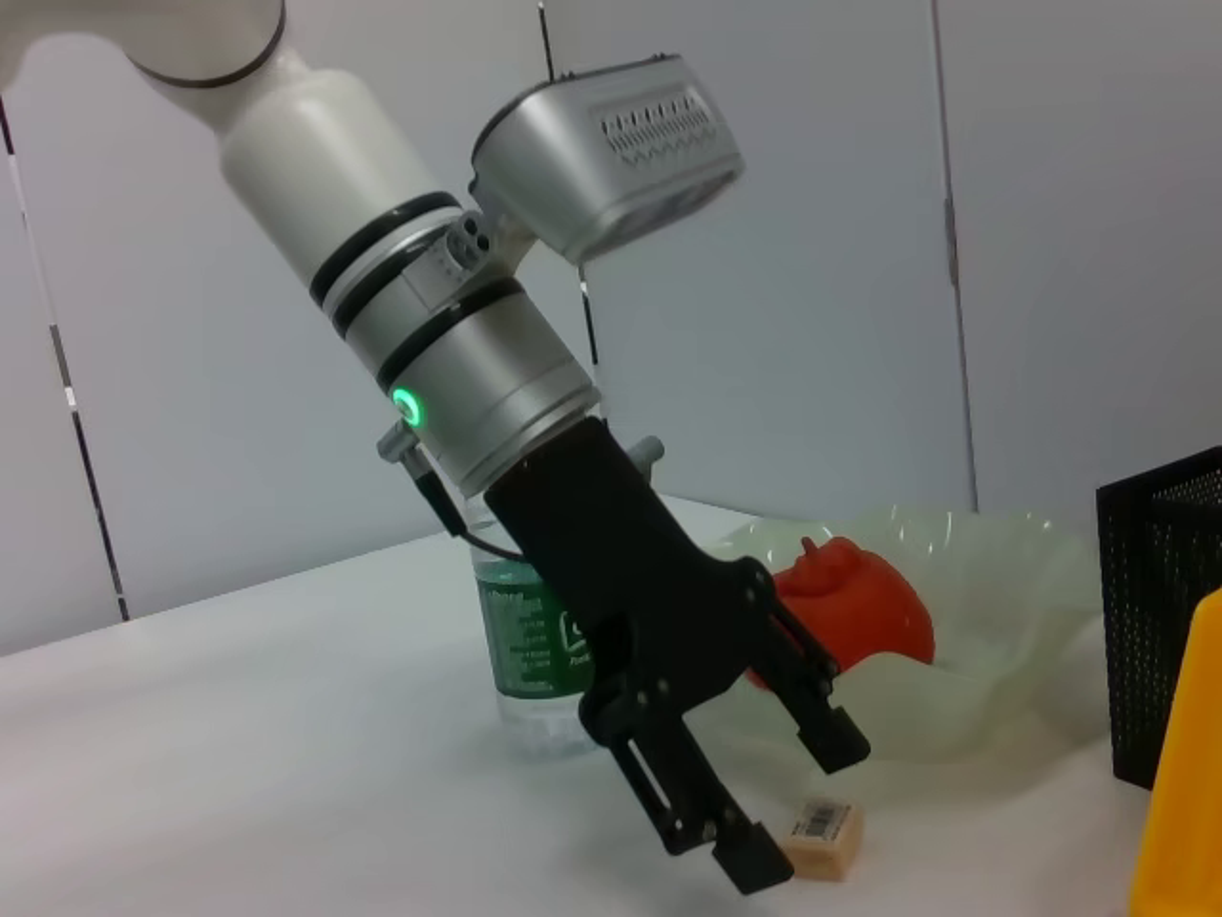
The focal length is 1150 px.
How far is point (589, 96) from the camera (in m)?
0.315
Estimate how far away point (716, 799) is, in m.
0.336
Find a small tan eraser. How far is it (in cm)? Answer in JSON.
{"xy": [825, 833], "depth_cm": 39.5}
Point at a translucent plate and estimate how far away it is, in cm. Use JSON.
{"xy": [974, 612], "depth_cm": 55.7}
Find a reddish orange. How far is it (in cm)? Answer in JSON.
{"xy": [850, 602], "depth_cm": 50.1}
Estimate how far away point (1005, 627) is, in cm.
53.6
